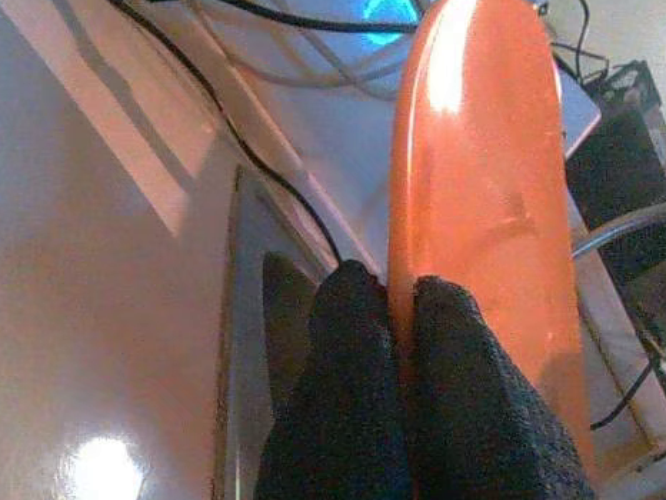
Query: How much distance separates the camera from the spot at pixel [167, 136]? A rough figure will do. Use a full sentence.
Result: As far as I can tell, the spot at pixel [167, 136] is 325 millimetres from the camera.
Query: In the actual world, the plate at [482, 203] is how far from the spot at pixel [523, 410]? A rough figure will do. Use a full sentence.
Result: A straight line from the plate at [482, 203] to the spot at pixel [523, 410] would be 105 millimetres long.
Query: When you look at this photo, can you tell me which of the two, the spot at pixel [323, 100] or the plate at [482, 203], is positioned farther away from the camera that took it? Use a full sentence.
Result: In terms of distance to the camera, between the spot at pixel [323, 100] and the plate at [482, 203] the larger belongs to the spot at pixel [323, 100].
